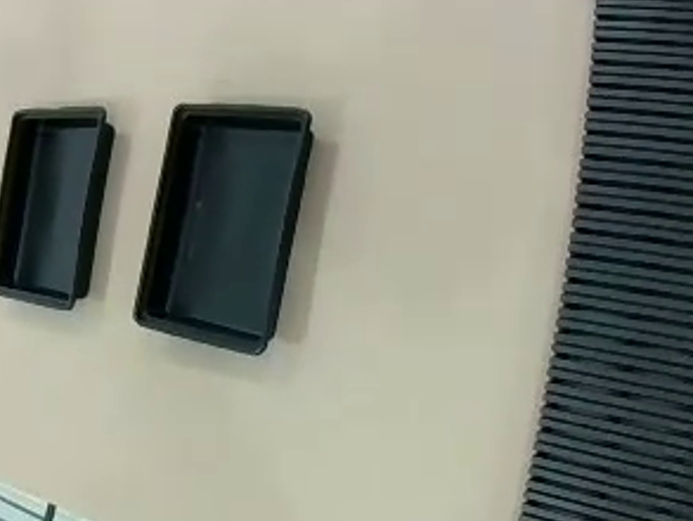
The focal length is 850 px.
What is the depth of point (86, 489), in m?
0.791
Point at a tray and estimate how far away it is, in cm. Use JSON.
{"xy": [232, 159], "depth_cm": 68.9}
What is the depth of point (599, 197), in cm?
49.1
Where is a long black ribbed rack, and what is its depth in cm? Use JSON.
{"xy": [679, 436], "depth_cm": 46.3}
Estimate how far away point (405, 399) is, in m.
0.596
